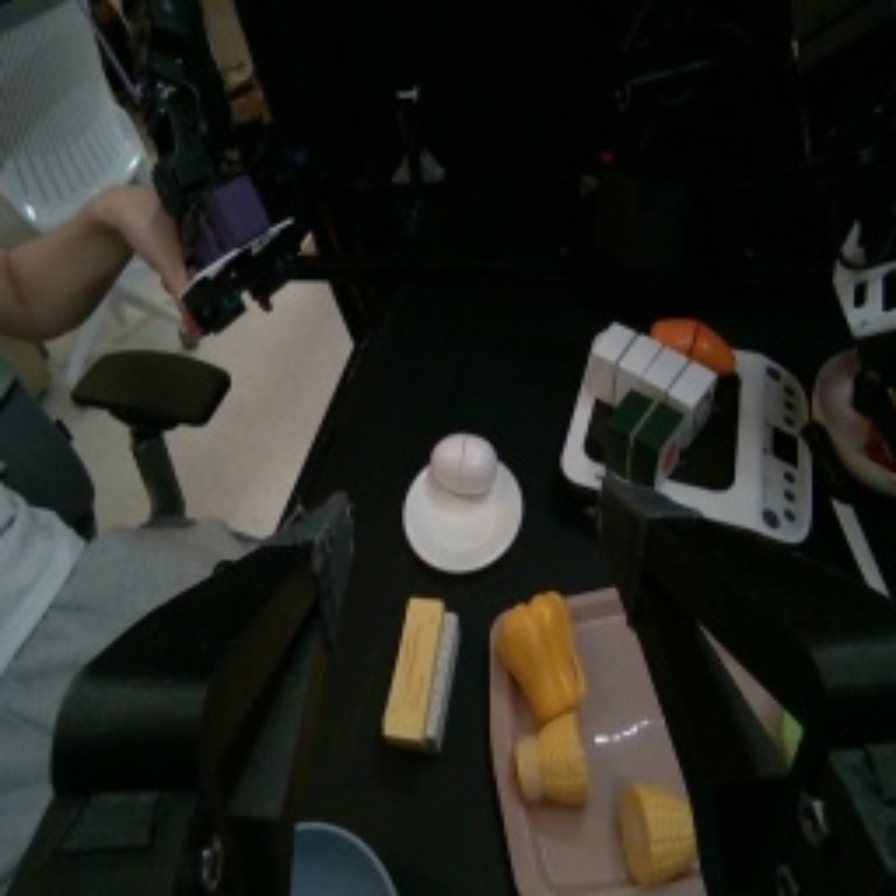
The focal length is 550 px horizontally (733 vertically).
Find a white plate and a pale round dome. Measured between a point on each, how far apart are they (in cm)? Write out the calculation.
White plate: at (456, 530), depth ≈ 44.2 cm
Pale round dome: at (456, 467), depth ≈ 44.7 cm
Gap across the image ≈ 3.8 cm
Depth gap = 44.7 - 44.2 = 0.5 cm
Straight-line distance = √(gap across the image² + depth gap²) = √(3.8² + 0.5²) = 3.8 cm
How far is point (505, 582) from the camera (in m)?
0.416
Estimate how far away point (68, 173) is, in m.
1.513
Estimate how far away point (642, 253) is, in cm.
55.2
